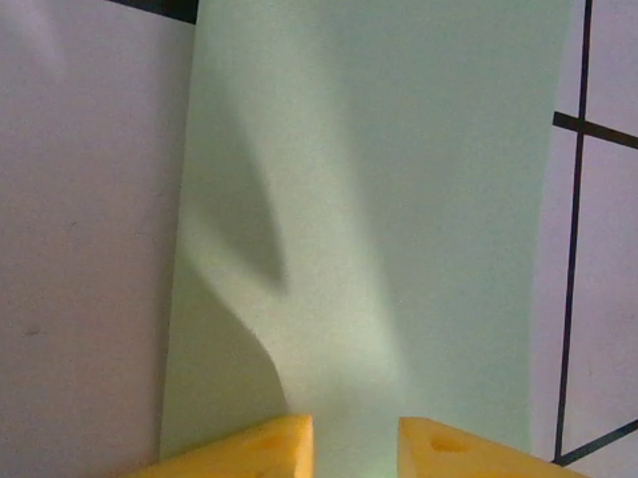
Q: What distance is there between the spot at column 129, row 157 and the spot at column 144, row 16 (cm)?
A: approx. 2.0 cm
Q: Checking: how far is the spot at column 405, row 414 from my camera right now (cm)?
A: approx. 11.2 cm
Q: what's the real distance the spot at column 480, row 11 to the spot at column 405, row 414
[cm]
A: approx. 9.2 cm
